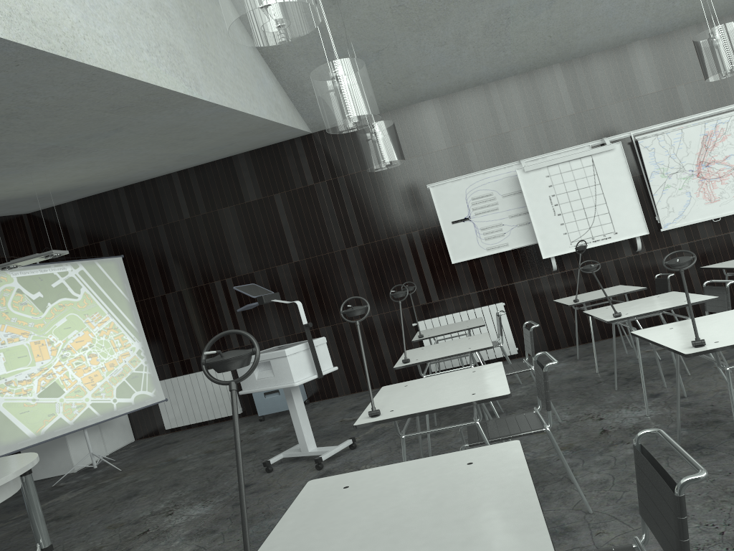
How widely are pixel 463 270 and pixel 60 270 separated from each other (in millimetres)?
4552

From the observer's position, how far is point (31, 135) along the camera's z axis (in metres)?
3.92

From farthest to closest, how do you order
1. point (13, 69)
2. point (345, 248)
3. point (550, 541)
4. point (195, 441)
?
point (345, 248), point (195, 441), point (13, 69), point (550, 541)

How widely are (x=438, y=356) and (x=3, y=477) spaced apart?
8.62 feet

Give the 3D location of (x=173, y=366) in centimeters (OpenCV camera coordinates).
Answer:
(-251, 118, 824)

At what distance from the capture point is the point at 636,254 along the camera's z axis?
7332mm

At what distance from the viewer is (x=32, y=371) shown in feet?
21.0

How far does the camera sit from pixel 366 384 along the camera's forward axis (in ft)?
25.8

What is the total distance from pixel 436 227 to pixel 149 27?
4586 millimetres

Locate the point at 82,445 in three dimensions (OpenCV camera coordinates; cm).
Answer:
(-328, 196, 733)

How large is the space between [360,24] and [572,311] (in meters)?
3.99

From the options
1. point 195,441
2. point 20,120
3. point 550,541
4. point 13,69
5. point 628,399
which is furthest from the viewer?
point 195,441

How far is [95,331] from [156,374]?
0.89 m

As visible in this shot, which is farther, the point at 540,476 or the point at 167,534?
the point at 167,534

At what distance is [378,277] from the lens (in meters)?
7.79

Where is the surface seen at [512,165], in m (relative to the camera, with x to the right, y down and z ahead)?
(1.71, -1.30, 7.51)

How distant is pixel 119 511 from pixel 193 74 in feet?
11.0

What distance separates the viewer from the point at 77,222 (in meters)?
8.40

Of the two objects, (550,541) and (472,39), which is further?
(472,39)

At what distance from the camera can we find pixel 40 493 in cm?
638

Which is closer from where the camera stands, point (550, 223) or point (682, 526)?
point (682, 526)

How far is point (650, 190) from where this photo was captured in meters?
7.31

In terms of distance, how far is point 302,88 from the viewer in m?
7.04
